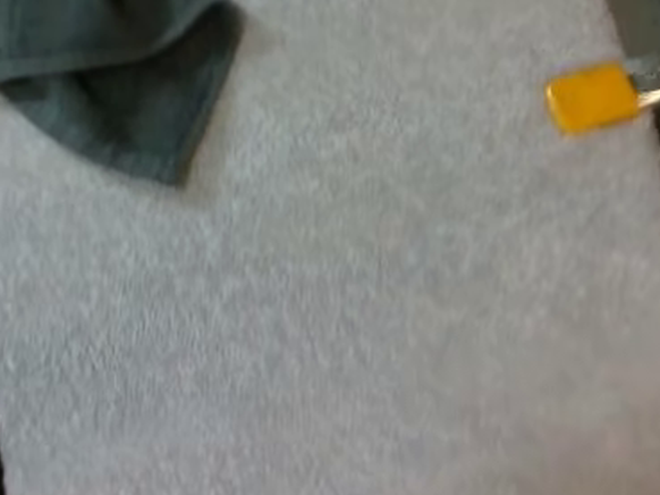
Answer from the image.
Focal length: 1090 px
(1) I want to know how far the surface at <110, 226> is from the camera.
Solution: It's about 44.8 centimeters away.
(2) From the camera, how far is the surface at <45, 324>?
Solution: I'd say 43.5 centimeters.
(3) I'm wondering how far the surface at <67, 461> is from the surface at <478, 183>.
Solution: Around 19.3 centimeters, point to point.
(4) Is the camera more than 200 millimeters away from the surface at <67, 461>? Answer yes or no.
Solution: Yes.
